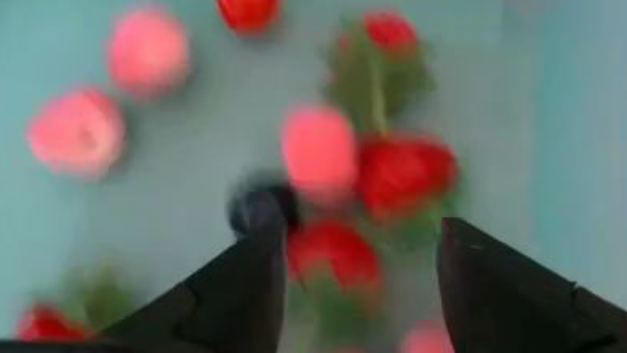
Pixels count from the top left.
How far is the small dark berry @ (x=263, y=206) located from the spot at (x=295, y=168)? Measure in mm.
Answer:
16
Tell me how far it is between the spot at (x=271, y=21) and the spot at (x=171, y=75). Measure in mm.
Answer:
44
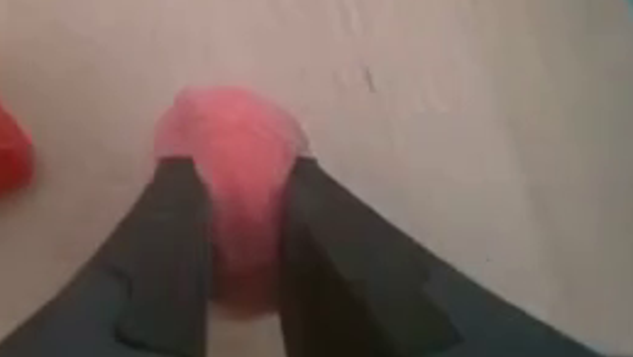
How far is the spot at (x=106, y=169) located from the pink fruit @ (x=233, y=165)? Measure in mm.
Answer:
33
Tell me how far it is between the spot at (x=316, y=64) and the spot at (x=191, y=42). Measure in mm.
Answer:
21
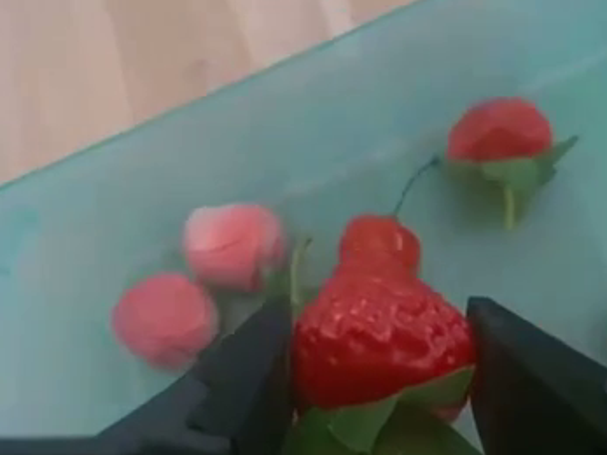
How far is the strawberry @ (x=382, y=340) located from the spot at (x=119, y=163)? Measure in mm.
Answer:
161
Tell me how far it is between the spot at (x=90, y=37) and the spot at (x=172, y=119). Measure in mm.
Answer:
55
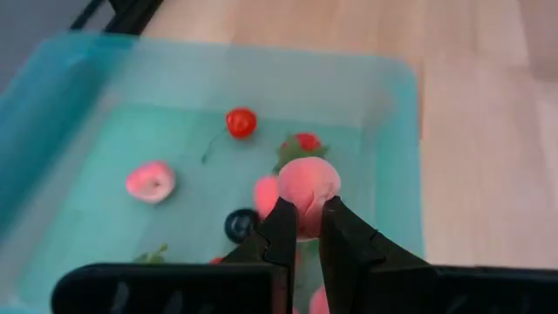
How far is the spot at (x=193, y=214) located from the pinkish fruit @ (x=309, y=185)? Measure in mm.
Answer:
135
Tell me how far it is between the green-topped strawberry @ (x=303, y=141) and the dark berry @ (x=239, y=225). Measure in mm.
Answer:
71
